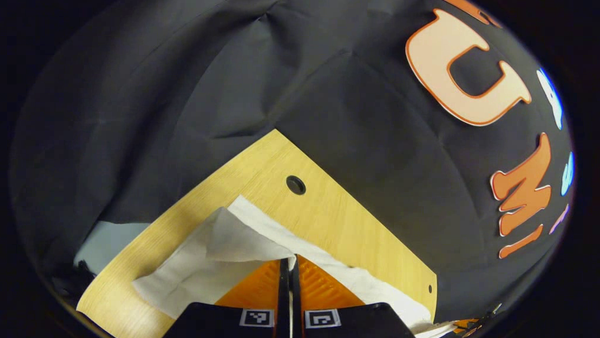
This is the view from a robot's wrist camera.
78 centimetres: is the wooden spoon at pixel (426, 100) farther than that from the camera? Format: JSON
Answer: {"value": null}
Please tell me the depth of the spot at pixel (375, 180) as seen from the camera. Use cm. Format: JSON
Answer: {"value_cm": 54.4}
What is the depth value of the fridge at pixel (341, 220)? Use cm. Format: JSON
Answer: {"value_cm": null}
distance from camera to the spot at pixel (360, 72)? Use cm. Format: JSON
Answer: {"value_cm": 36.2}
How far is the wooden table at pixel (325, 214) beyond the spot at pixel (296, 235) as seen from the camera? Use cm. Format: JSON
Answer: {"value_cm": 10.6}
